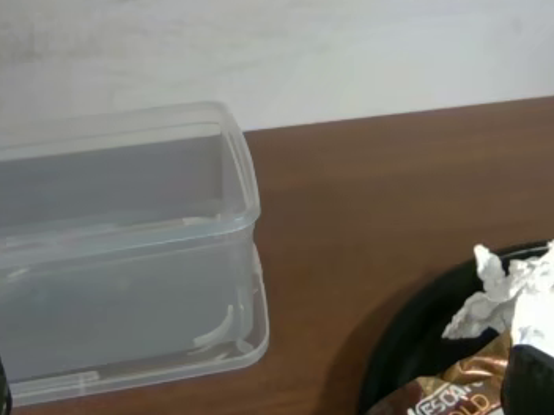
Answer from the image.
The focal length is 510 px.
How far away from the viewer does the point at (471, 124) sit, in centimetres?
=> 61 cm
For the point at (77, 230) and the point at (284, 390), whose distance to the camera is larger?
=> The point at (77, 230)
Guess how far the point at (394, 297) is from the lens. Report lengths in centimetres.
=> 37 cm
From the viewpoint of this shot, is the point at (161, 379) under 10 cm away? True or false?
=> False
